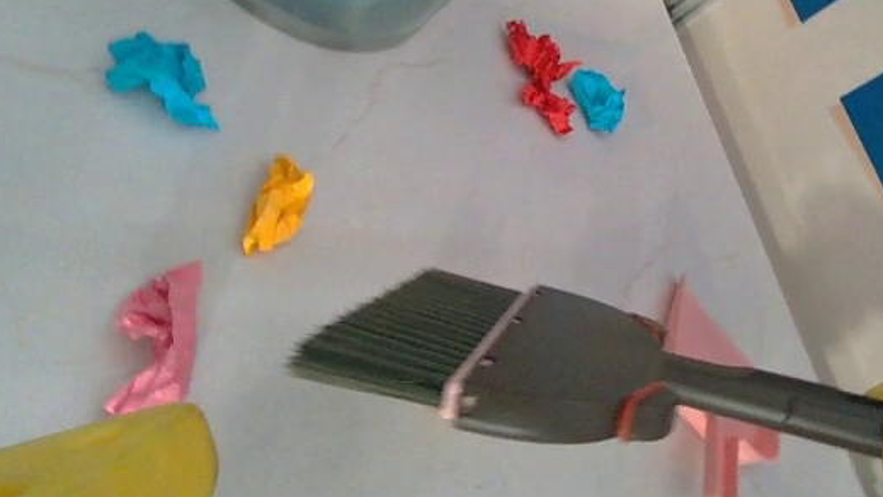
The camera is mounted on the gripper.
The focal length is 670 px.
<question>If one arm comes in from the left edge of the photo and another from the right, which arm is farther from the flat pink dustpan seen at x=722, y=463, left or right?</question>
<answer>left</answer>
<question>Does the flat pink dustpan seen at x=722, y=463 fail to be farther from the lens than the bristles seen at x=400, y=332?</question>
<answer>no</answer>
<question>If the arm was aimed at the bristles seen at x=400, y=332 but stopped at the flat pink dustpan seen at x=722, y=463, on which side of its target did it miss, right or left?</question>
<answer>right</answer>
